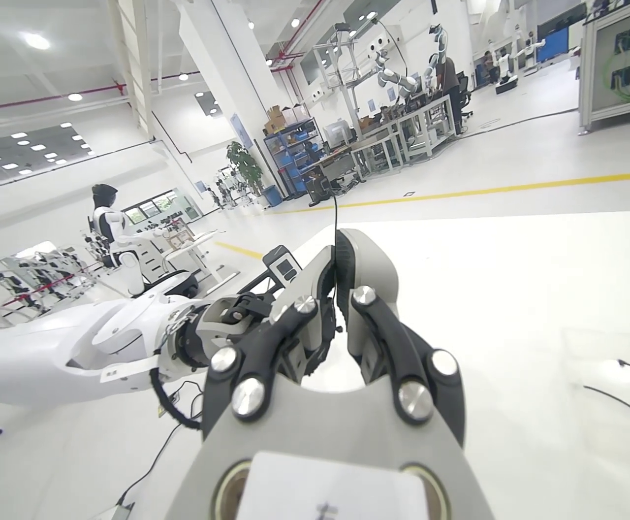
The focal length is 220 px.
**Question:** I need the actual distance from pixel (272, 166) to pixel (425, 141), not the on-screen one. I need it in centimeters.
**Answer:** Looks like 318.5 centimeters.

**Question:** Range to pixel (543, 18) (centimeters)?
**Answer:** I'd estimate 417.1 centimeters.

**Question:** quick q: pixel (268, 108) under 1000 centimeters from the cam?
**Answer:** Yes

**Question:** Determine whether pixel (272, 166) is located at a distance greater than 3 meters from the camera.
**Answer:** Yes

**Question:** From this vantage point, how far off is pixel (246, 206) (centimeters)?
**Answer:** 610.5 centimeters or so.

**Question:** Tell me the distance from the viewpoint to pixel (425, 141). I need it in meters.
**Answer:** Roughly 3.597 meters.

